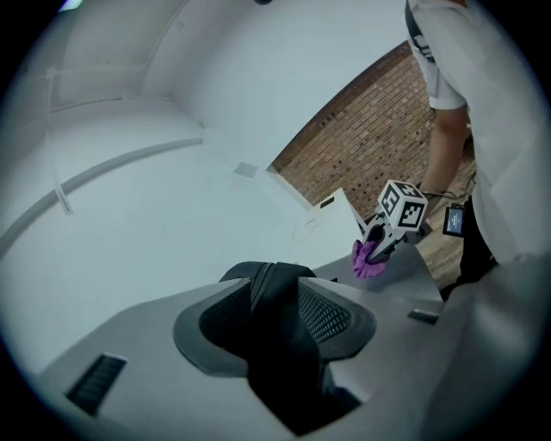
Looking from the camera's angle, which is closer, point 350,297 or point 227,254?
point 350,297

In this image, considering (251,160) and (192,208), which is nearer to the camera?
(192,208)

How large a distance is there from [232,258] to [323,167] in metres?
1.254

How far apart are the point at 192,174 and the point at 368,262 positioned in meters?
1.133

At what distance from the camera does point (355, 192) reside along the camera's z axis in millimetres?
1364

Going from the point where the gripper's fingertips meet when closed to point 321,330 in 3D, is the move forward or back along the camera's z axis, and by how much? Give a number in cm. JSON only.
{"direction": "back", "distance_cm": 3.7}

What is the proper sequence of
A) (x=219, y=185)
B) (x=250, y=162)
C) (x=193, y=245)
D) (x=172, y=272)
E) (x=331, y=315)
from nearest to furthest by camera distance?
1. (x=331, y=315)
2. (x=172, y=272)
3. (x=193, y=245)
4. (x=219, y=185)
5. (x=250, y=162)

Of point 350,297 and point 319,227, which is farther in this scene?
point 319,227

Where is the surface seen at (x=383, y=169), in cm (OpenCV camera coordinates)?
(118.1, -51.0, 113.3)

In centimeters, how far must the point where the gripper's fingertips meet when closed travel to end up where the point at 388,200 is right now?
27.9

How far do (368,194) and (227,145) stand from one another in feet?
5.412

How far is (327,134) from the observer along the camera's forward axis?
1.136 meters

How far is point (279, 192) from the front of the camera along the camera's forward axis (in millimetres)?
1375

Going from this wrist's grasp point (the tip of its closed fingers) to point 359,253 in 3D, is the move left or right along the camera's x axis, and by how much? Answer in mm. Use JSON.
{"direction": "right", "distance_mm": 204}

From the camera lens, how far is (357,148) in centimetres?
111.9

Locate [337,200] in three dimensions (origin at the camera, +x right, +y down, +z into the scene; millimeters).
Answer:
(553, -141, 1098)

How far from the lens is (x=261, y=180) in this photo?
135.6 cm

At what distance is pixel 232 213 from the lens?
0.941 metres

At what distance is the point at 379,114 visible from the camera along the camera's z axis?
34.09 inches

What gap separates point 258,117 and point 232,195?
805mm

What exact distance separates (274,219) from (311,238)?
40.0 centimetres

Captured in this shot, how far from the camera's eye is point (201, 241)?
2.195 ft

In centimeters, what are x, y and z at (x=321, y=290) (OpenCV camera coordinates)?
(3.2, 5.3, 8.1)

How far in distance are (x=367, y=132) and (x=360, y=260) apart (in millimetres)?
1385

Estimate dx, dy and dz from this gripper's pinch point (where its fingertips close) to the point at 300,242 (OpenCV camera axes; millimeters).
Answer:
(203, 175, 980)

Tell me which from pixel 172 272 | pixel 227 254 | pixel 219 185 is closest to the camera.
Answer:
pixel 172 272

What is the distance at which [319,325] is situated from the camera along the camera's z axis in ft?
0.248
